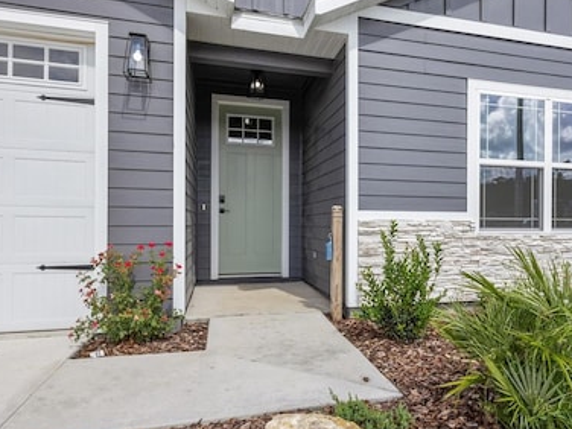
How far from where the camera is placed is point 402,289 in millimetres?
3189

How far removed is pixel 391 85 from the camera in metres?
3.96

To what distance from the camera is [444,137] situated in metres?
4.05

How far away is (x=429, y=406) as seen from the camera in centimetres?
208

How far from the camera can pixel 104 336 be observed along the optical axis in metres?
3.46

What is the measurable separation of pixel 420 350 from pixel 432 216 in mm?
1549

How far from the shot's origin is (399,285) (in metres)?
3.21

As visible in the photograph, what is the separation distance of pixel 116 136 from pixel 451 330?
119 inches

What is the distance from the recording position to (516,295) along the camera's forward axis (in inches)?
71.3

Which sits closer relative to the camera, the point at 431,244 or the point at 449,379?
the point at 449,379

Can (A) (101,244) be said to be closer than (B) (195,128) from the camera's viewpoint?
Yes

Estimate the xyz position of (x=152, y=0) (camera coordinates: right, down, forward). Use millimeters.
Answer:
(-1099, -1828, 3687)

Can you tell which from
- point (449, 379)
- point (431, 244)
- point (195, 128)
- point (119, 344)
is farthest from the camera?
point (195, 128)

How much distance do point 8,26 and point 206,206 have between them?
265 cm

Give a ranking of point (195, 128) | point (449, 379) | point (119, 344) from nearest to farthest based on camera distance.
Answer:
point (449, 379) < point (119, 344) < point (195, 128)

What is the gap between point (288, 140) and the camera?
18.8 ft

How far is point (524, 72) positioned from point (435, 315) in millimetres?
3124

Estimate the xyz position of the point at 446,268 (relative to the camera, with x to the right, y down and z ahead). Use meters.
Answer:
(1.67, 0.56, 4.07)

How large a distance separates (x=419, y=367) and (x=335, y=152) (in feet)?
7.75

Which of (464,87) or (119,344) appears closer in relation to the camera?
(119,344)

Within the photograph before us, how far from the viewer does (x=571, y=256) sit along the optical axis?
168 inches

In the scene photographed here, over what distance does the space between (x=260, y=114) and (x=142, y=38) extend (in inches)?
89.6

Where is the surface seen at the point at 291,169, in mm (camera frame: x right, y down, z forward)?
(117, -625, 5745)
